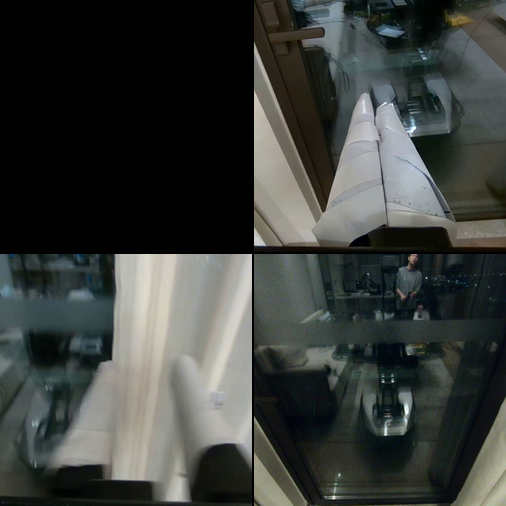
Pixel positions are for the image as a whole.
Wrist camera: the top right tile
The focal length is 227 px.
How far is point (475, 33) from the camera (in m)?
0.55
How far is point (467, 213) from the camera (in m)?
1.14
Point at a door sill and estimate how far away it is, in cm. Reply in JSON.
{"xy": [490, 227], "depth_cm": 111.7}
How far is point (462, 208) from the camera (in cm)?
113.7
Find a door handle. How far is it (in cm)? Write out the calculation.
Location: (296, 34)
Edges: (268, 38), (325, 31)
Span in pixels = √((325 - 268)² + (38 - 31)²) = 57 px
Physical span ≈ 11.8 cm
Distance = focal length · physical span / span in pixels = 227 · 11.8 / 57 = 47.0 cm
